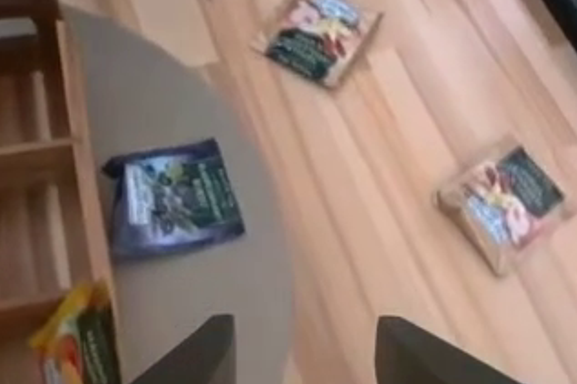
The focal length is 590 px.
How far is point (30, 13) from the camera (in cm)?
30.7
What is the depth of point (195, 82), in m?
0.37
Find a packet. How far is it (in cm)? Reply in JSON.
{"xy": [175, 206], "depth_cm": 33.1}
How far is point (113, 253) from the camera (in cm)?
31.9
